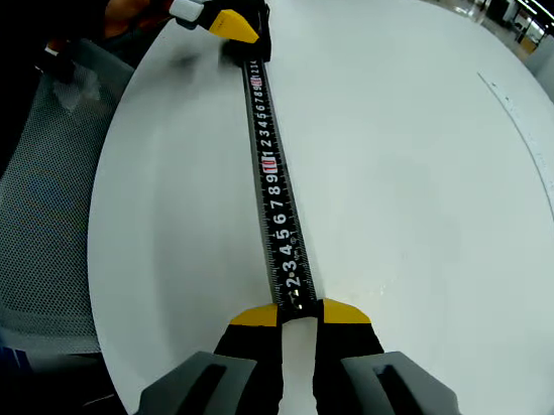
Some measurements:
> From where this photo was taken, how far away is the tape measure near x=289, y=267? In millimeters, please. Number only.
110
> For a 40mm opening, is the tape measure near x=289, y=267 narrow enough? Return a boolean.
true
